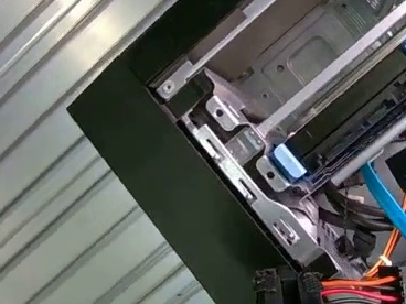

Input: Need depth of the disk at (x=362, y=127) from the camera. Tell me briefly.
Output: Its depth is about 18.5 centimetres.
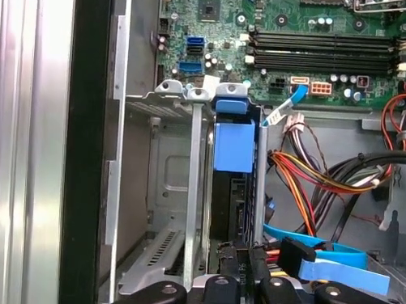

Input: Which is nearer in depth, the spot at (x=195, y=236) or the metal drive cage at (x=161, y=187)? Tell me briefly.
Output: That's the spot at (x=195, y=236).
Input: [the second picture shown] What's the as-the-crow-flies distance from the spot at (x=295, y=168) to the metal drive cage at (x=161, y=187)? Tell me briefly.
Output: ~14.2 centimetres
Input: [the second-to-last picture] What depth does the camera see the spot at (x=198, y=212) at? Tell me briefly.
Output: Roughly 18.5 centimetres.
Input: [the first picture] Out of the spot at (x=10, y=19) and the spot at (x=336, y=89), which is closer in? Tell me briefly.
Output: The spot at (x=336, y=89), it seems.
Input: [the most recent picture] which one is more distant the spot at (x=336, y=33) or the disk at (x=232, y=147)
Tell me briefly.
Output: The spot at (x=336, y=33), it's more distant.
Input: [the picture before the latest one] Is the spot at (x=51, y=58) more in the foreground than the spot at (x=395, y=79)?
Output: No.
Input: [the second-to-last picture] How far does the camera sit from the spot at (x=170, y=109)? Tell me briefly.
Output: 19.1 centimetres or so.
